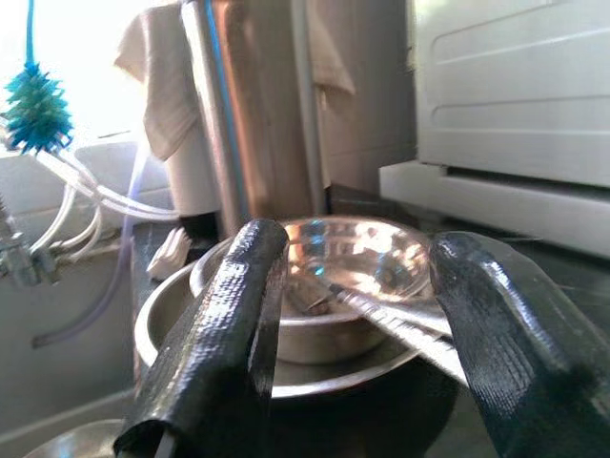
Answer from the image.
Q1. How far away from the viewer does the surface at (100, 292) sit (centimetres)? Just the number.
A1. 50.0

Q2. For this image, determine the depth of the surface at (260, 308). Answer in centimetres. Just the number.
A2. 6.4

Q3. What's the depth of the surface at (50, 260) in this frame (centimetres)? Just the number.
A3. 38.8

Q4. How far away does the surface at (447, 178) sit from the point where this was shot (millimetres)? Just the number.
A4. 514

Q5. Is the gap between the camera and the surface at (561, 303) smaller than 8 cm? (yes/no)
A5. Yes.

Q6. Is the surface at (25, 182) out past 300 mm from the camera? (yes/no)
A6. Yes.

